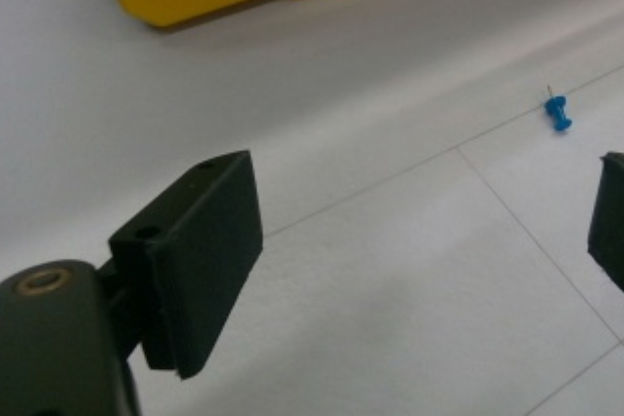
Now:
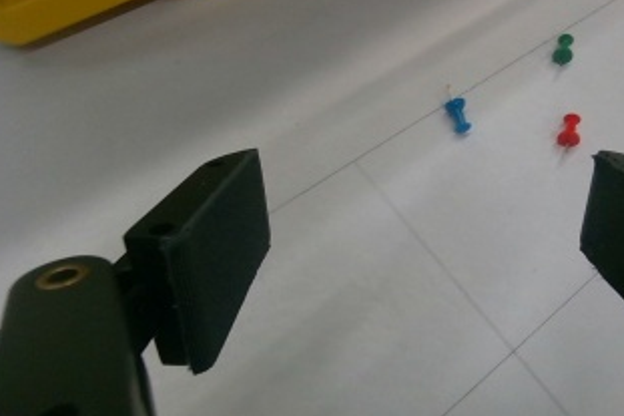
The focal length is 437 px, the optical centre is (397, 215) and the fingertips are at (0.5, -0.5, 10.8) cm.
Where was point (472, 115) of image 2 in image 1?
[571, 115]
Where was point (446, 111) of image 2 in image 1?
[546, 109]
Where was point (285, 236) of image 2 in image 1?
[386, 208]
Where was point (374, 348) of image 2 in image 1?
[452, 336]
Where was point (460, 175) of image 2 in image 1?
[560, 169]
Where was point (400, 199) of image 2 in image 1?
[500, 184]
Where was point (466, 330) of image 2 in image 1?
[568, 316]
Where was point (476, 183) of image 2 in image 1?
[576, 177]
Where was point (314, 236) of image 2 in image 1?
[413, 210]
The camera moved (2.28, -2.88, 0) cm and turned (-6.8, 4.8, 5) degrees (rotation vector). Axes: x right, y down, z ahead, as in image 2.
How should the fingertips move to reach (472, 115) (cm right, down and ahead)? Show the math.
In image 1: (571, 115)
Lens distortion: small
Without the rotation = (571, 115) rotated by (6.8, -4.8, -5) degrees = (524, 49)
Shift in y = 49 - 115 = -66 px
Pixels from centre = 49 - 215 = -166 px
Depth = (focal length * move down - pixels from centre * move ahead) / shift = (437 * (-2.88) - (-166) * 0) / (-66) = (-1258.56 - 0) / (-66) = -1258.56 / (-66) = 19.1 cm
Right of the camera = (x - centre x) * depth / focal length = (472 - 397) * 19.1 / 437 = 3.3 cm
Down from the camera = (y - centre y) * depth / focal length = (115 - 215) * 19.1 / 437 = -4.4 cm
Offset = (right, down, depth) - fingertips = (3.3, -4.4, 19.1) - (0.5, -0.5, 10.8) = (2.8, -3.9, 8.3) cm
Would the fingertips close on that exact spot? no
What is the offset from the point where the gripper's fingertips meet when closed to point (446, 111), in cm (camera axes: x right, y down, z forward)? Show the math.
In image 1: (546, 109)
Lens distortion: small
Without the rotation = (546, 109) rotated by (6.8, -4.8, -5) degrees = (499, 44)
Shift in y = 44 - 111 = -67 px
Pixels from centre = 44 - 215 = -171 px
Depth = (focal length * move down - pixels from centre * move ahead) / shift = (437 * (-2.88) - (-171) * 0) / (-67) = (-1258.56 - 0) / (-67) = -1258.56 / (-67) = 18.8 cm
Right of the camera = (x - centre x) * depth / focal length = (446 - 397) * 18.8 / 437 = 2.1 cm
Down from the camera = (y - centre y) * depth / focal length = (111 - 215) * 18.8 / 437 = -4.5 cm
Offset = (right, down, depth) - fingertips = (2.1, -4.5, 18.8) - (0.5, -0.5, 10.8) = (1.6, -4.0, 8.0) cm
Would the fingertips close on that exact spot? no
